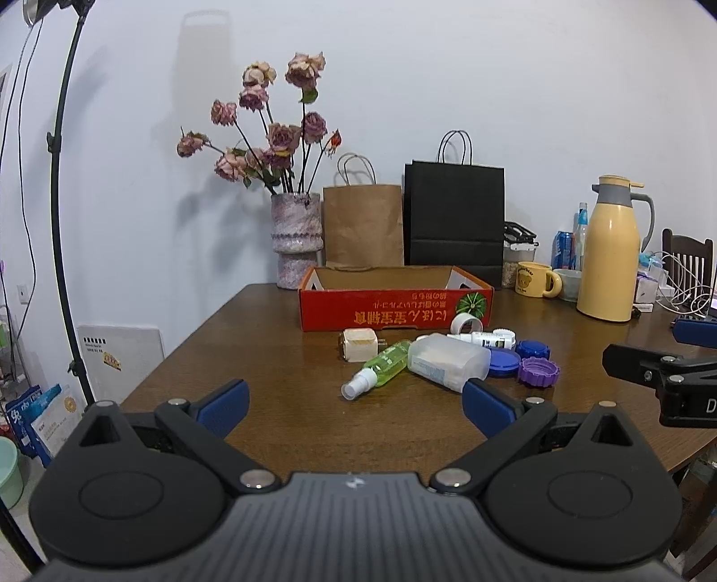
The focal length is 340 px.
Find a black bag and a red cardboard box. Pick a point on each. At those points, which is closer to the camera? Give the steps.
Black bag: pixel (454, 205), depth ≈ 79.2 cm
Red cardboard box: pixel (421, 297), depth ≈ 53.6 cm
Depths: 53.6 < 79.2
Closer to the camera: red cardboard box
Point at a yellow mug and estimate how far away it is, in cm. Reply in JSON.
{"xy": [536, 280], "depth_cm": 75.4}
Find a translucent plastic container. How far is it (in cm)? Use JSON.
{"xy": [444, 360], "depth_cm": 36.0}
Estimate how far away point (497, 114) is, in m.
0.826
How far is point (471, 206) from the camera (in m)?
0.792
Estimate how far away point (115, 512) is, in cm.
3.8
